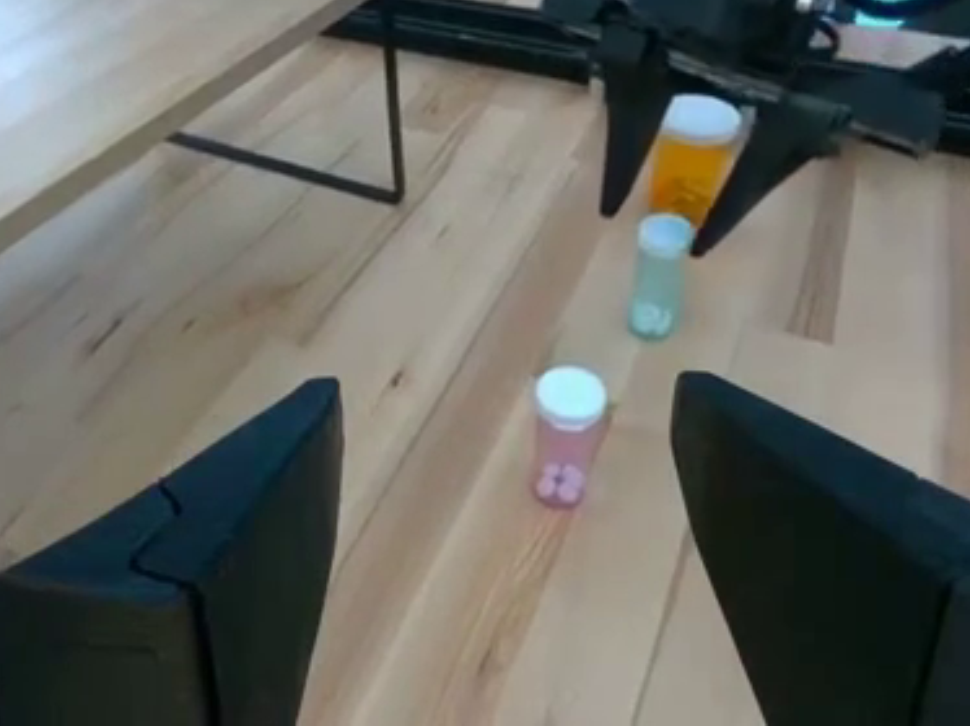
- How far apart are the jaw tips and the pink bottle located at column 566, row 436 in millimeters? A rough figure will do. Write numbers in words.
- two hundred twenty-two millimetres
